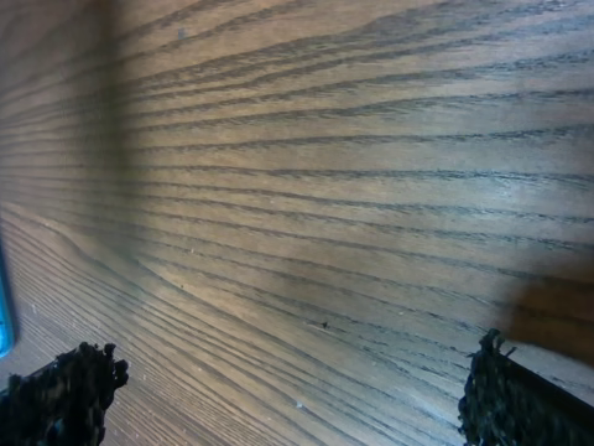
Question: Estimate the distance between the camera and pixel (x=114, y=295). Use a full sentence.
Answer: By my estimate, pixel (x=114, y=295) is 0.217 metres from the camera.

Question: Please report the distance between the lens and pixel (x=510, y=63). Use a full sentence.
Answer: The z-distance from the camera to pixel (x=510, y=63) is 0.097 metres.

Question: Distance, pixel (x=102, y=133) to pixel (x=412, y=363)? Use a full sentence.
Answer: The distance separating pixel (x=102, y=133) and pixel (x=412, y=363) is roughly 0.176 metres.

